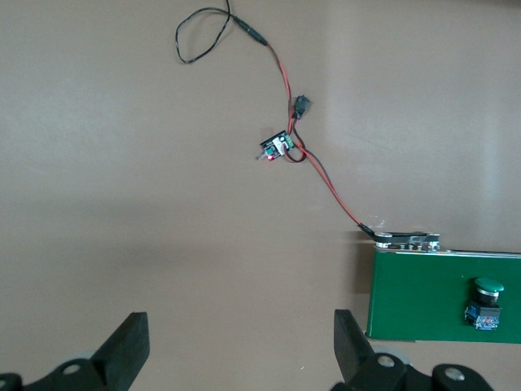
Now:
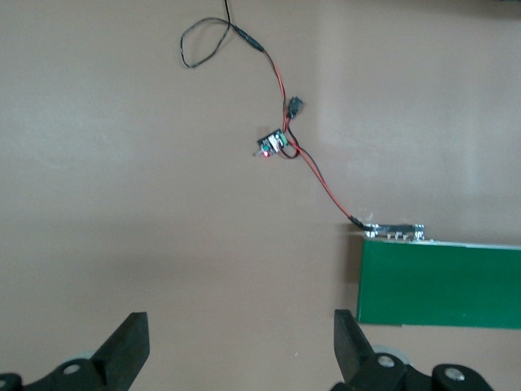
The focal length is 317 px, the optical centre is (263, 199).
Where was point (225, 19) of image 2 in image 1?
[225, 10]
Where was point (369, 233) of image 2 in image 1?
[381, 244]
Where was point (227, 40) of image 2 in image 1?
[227, 32]
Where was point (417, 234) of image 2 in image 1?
[432, 243]
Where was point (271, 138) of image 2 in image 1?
[275, 140]
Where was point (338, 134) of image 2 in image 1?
[348, 136]
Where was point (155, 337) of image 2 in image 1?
[154, 351]
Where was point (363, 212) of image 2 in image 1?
[374, 219]
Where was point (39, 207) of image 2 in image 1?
[26, 216]
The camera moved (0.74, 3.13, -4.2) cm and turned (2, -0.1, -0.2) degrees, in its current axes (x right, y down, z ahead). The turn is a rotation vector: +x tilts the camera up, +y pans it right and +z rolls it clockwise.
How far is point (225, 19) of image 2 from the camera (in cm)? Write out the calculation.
Same point in image 1: (225, 10)
Lens distortion: small
With the camera's turn undone = (225, 10) rotated by (-2, 0.1, 0.2) degrees = (227, 25)
Shift in y = 25 − 19 = 6 px, too small to triangulate
Estimated depth ≈ 57.4 cm
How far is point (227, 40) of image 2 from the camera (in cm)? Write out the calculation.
Same point in image 1: (227, 32)
Lens distortion: small
With the camera's turn undone = (227, 32) rotated by (-2, 0.1, 0.2) degrees = (229, 46)
Shift in y = 46 − 40 = 6 px, too small to triangulate
Estimated depth ≈ 57.8 cm
